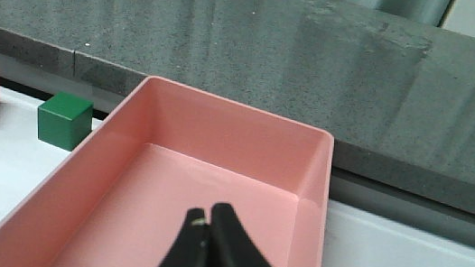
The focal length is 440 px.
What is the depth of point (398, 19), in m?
1.056
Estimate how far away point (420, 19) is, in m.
1.081
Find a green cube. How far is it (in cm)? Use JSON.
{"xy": [63, 117], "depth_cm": 54.2}
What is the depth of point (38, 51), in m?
0.598
